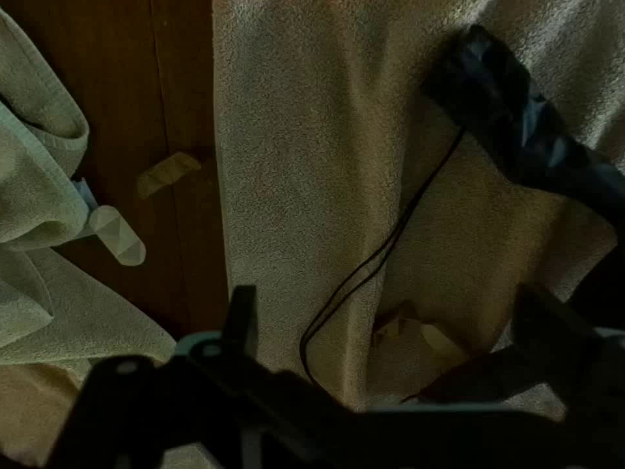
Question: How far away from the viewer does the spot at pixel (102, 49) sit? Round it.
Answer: Somewhere near 44 cm.

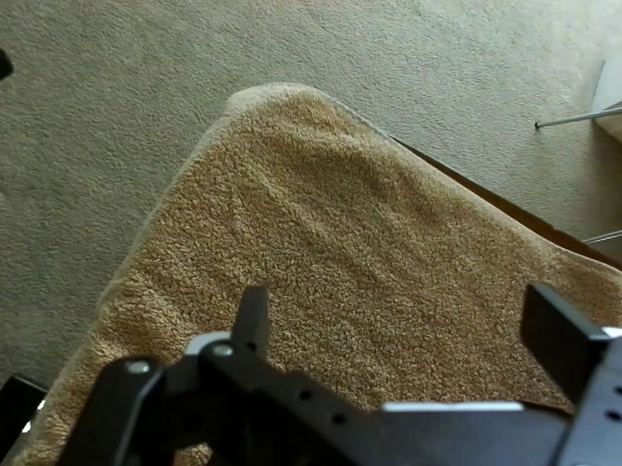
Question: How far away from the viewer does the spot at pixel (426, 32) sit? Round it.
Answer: Somewhere near 147 cm.

